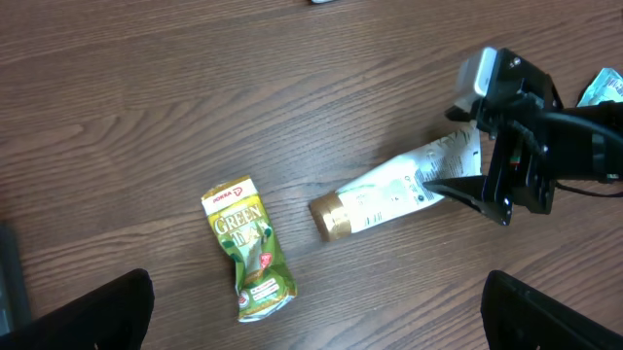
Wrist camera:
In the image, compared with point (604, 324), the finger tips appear higher.
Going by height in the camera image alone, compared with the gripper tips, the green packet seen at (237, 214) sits higher.
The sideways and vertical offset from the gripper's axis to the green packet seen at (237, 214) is 7.2 cm left and 9.3 cm down.
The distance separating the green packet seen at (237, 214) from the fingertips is 21.9 cm.
